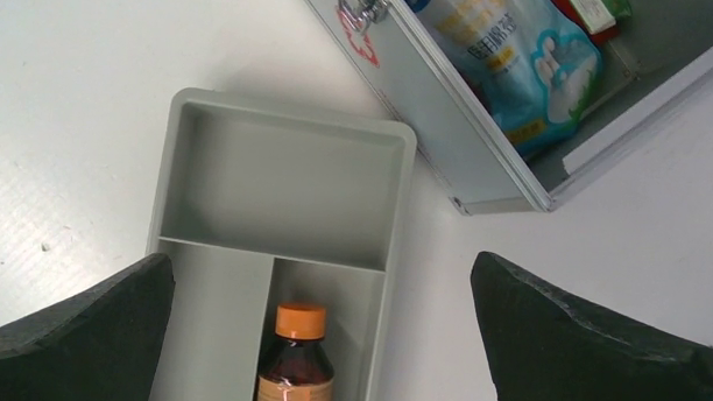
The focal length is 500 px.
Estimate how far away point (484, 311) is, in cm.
14.0
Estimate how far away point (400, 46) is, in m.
0.235
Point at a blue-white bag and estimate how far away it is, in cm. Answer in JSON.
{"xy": [524, 56], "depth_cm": 27.5}
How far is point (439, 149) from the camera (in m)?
0.282
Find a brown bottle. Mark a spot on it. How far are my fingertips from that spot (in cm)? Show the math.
Where the fingertips would meet: at (322, 263), depth ≈ 14.9 cm
Brown bottle: at (294, 365), depth ≈ 28.0 cm
Ahead = object depth - fingertip depth = 28.0 - 14.9 = 13.1 cm
Right of the fingertips ≈ -1.7 cm
Down from the fingertips ≈ 7.2 cm
Total distance = sqrt(ahead^2 + right^2 + down^2) = sqrt(13.1^2 + (-1.7)^2 + 7.2^2) = 15.0 cm
